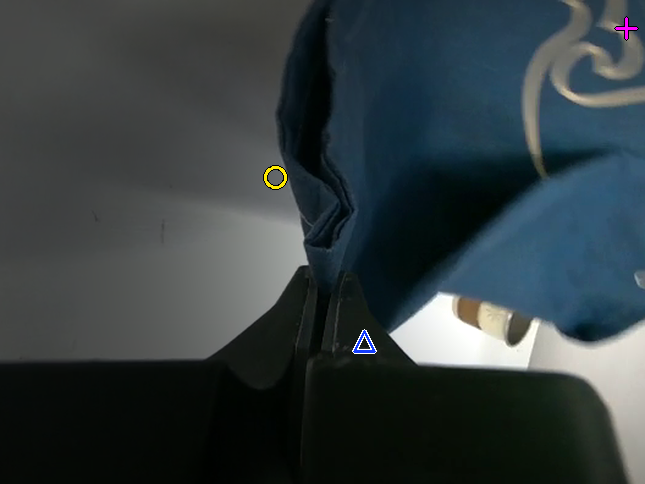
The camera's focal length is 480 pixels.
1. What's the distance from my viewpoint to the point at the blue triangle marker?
approximately 89 millimeters
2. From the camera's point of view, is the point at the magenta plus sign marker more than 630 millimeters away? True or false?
false
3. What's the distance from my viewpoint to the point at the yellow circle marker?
approximately 391 millimeters
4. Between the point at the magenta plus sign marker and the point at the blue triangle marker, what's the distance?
approximately 312 millimeters
